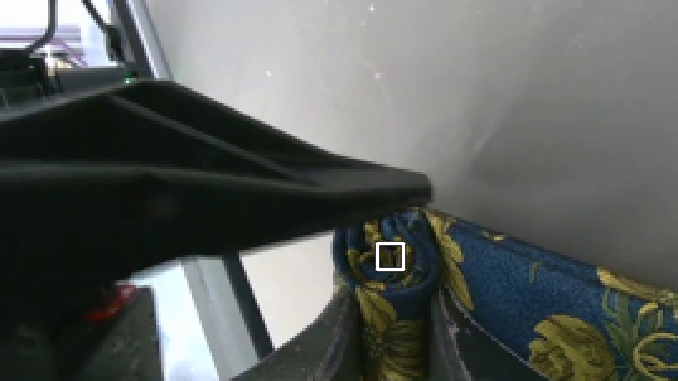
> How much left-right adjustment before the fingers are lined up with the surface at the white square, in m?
Left by 0.002 meters.
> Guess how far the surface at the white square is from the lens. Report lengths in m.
0.140 meters.
